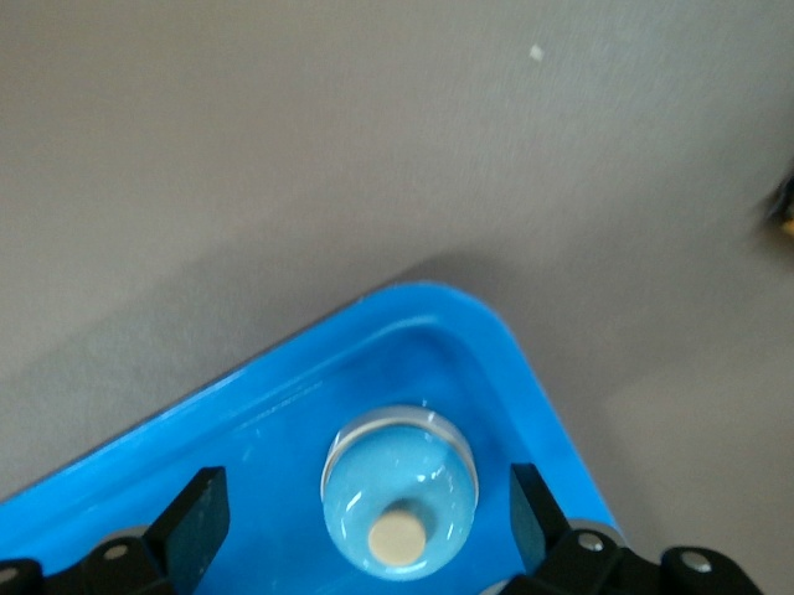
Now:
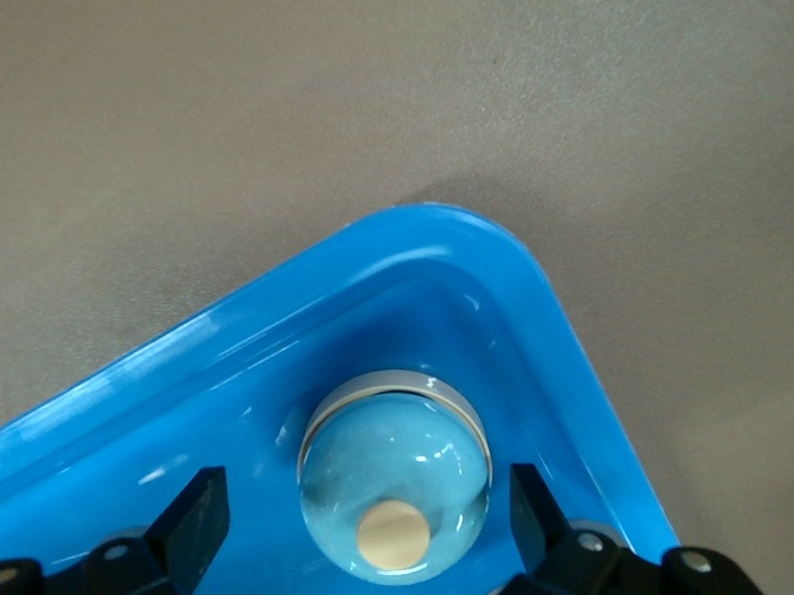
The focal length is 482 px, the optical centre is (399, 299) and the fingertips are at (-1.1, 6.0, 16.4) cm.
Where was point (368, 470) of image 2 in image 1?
[378, 488]
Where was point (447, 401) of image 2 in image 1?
[440, 430]
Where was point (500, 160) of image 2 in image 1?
[479, 239]
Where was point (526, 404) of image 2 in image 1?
[503, 430]
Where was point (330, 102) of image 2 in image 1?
[348, 197]
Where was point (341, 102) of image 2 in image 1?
[357, 197]
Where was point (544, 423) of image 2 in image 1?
[513, 442]
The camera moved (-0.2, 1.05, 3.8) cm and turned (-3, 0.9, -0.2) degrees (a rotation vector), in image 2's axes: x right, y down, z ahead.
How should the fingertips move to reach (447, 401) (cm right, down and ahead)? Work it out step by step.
In image 1: (440, 430)
Lens distortion: small
With the camera's turn undone = (440, 430) rotated by (3, -0.9, 0.2) degrees = (432, 403)
Parallax in x = 432 − 447 = -15 px
Pixels from centre = 432 − 399 = 33 px
Depth = (focal length × move right − pixels from centre × move ahead) / parallax = (482 × (-0.2) − 33 × 3.8) / (-15) = (-96.4 − 125.4) / (-15) = -221.8 / (-15) = 14.8 cm
Right of the camera = (x − centre x) × depth / focal length = (447 − 399) × 14.8 / 482 = 1.5 cm
Down from the camera = (y − centre y) × depth / focal length = (401 − 299) × 14.8 / 482 = 3.1 cm
Offset = (right, down, depth) − fingertips = (1.5, 3.1, 14.8) − (-1.1, 6.0, 16.4) = (2.6, -2.9, -1.6) cm
Between the fingers? no
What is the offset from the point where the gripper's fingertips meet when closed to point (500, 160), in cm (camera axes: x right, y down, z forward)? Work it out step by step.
In image 1: (479, 239)
Lens distortion: small
With the camera's turn undone = (479, 239) rotated by (3, -0.9, 0.2) degrees = (472, 214)
Parallax in y = 214 − 160 = 54 px
Pixels from centre = 214 − 299 = -85 px
Depth = (focal length × move down − pixels from centre × move ahead) / parallax = (482 × 1.05 − (-85) × 3.8) / 54 = (506.1 − (-323)) / 54 = 829.1 / 54 = 15.4 cm
Right of the camera = (x − centre x) × depth / focal length = (500 − 399) × 15.4 / 482 = 3.2 cm
Down from the camera = (y − centre y) × depth / focal length = (160 − 299) × 15.4 / 482 = -4.4 cm
Offset = (right, down, depth) − fingertips = (3.2, -4.4, 15.4) − (-1.1, 6.0, 16.4) = (4.3, -10.4, -1.0) cm
Between the fingers? no
